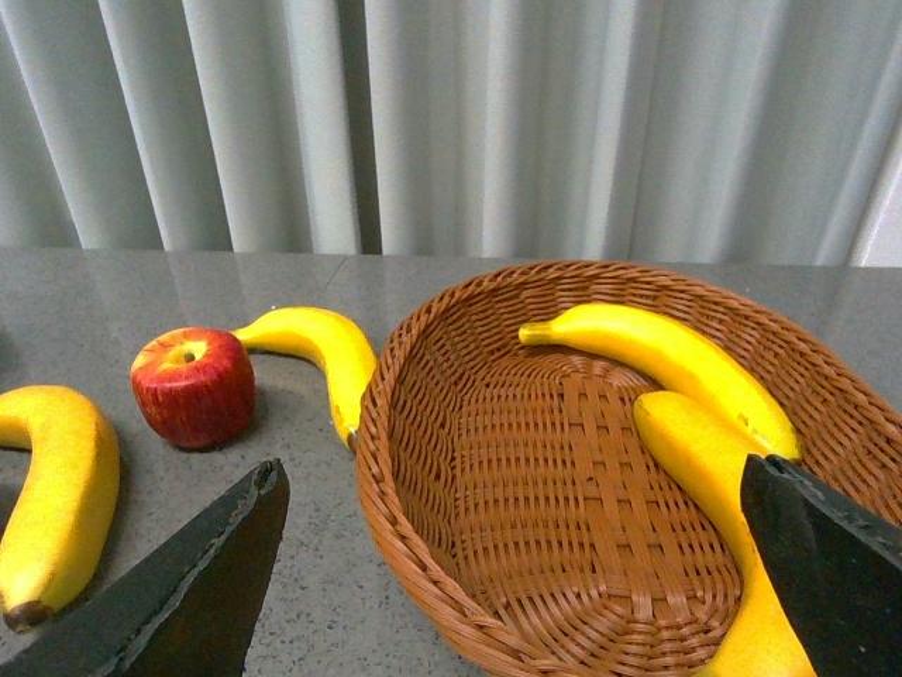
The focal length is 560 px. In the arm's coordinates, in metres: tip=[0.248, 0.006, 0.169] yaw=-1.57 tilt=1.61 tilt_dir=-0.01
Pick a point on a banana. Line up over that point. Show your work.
Banana: at (54, 536)
Going straight down, the gripper lands: below the picture
Offset right in the picture ≈ -0.190 m
Offset up in the picture ≈ 0.103 m
Picture right, in the arm's axes = (cos(yaw), sin(yaw)) = (cos(-1.57), sin(-1.57)) = (0.001, -1.000)
Picture up, in the arm's axes = (-sin(yaw), cos(yaw)) = (1.000, 0.001)
Move = offset right × picture right + offset up × picture up = -0.190 × (0.001, -1.000) + 0.103 × (1.000, 0.001) = (0.103, 0.190) m
New position = tip + move = (0.248, 0.006) + (0.103, 0.190) = (0.351, 0.196) m
Length of the move = √(0.103² + 0.190²) = 0.216 m
Lined up to begin with (within 0.02 m)? 0.216 ≥ 0.02, so no
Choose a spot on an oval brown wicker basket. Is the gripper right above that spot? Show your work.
Oval brown wicker basket: at (555, 556)
Going straight down, the gripper lands: below the picture
Offset right in the picture ≈ 0.037 m
Offset up in the picture ≈ 0.108 m
Picture right, in the arm's axes = (cos(yaw), sin(yaw)) = (cos(-1.57), sin(-1.57)) = (0.001, -1.000)
Picture up, in the arm's axes = (-sin(yaw), cos(yaw)) = (1.000, 0.001)
Move = offset right × picture right + offset up × picture up = 0.037 × (0.001, -1.000) + 0.108 × (1.000, 0.001) = (0.108, -0.037) m
New position = tip + move = (0.248, 0.006) + (0.108, -0.037) = (0.356, -0.031) m
Length of the move = √(0.108² + (-0.037)²) = 0.114 m
Lined up (within 0.02 m)? 0.114 ≥ 0.02, so no
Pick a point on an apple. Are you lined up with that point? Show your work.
Apple: at (192, 374)
Going straight down, the gripper lands: below the picture
Offset right in the picture ≈ -0.161 m
Offset up in the picture ≈ 0.202 m
Picture right, in the arm's axes = (cos(yaw), sin(yaw)) = (cos(-1.57), sin(-1.57)) = (0.001, -1.000)
Picture up, in the arm's axes = (-sin(yaw), cos(yaw)) = (1.000, 0.001)
Move = offset right × picture right + offset up × picture up = -0.161 × (0.001, -1.000) + 0.202 × (1.000, 0.001) = (0.202, 0.161) m
New position = tip + move = (0.248, 0.006) + (0.202, 0.161) = (0.450, 0.167) m
Length of the move = √(0.202² + 0.161²) = 0.258 m
Lined up (within 0.02 m)? 0.258 ≥ 0.02, so no
